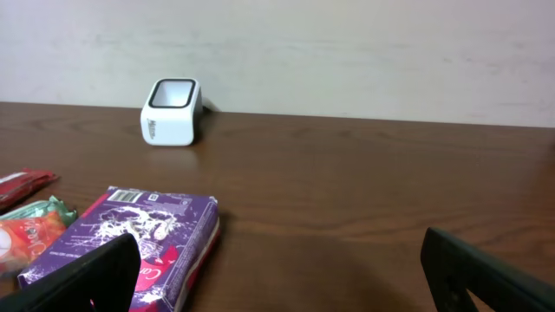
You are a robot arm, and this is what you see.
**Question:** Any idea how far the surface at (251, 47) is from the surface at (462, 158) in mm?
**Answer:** ~424 millimeters

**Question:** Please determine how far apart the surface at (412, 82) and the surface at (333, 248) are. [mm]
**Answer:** ~409 millimeters

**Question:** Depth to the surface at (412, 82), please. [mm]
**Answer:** ~554 millimeters

